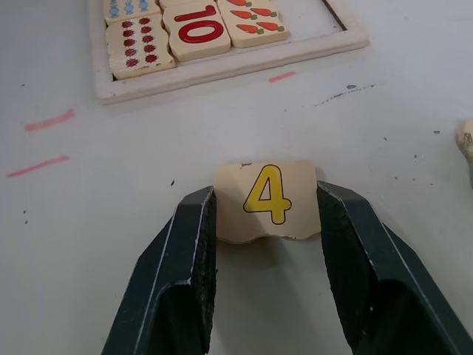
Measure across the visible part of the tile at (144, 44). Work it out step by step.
Real span ≈ 2.8 cm
Endpoints: (108, 53), (167, 39)
Span in the image = √((167 - 108)² + (53 - 39)²) = 61 px
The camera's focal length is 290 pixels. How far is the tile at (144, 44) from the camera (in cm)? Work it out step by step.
Depth = focal length · real span / span in the image = 290 · 2.8 / 61 = 13.3 cm
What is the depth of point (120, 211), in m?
0.103
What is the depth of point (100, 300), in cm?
8.9
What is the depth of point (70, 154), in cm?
11.4
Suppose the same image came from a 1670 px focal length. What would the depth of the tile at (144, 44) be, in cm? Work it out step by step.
Depth = focal length · real span / span in the image = 1670 · 2.8 / 61 = 76.7 cm
